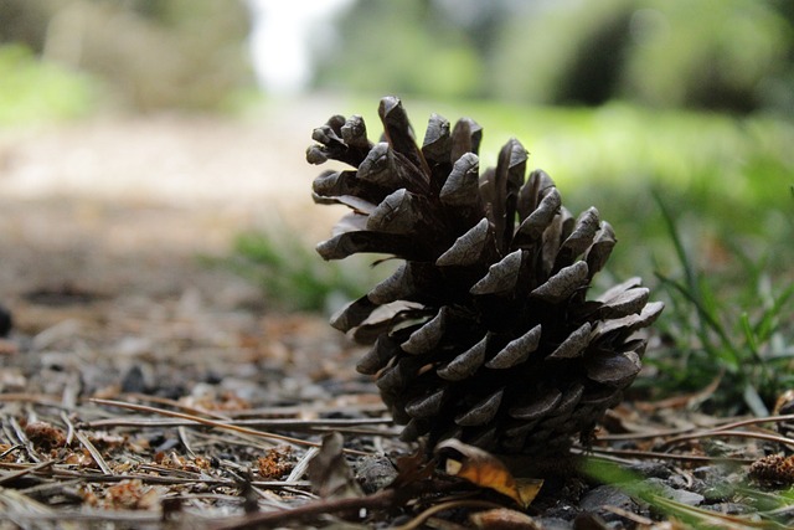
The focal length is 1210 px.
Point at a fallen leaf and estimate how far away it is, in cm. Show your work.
Pixel: (488, 472)
Edge pixels: (436, 446), (535, 495)
Size in pixels = sqrt((535 - 436)**2 + (495 - 446)**2) = 110 px
Actual size ~ 2.1 cm
Distance from the camera = focal length * actual size / size in pixels = 1210 * 2.1 / 110 = 23.1 cm
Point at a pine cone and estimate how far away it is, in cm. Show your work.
Pixel: (478, 288)
Edge pixels: (341, 117), (589, 432)
Size in pixels = sqrt((589 - 341)**2 + (432 - 117)**2) = 401 px
Actual size ~ 8.3 cm
Distance from the camera = focal length * actual size / size in pixels = 1210 * 8.3 / 401 = 25.0 cm
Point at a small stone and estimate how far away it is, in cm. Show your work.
Pixel: (676, 493)
Edge pixels: (646, 482), (701, 503)
Size in pixels = sqrt((701 - 646)**2 + (503 - 482)**2) = 59 px
Actual size ~ 1.1 cm
Distance from the camera = focal length * actual size / size in pixels = 1210 * 1.1 / 59 = 22.6 cm
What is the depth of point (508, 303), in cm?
25.2
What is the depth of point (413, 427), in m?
0.253
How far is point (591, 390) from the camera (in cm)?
24.9
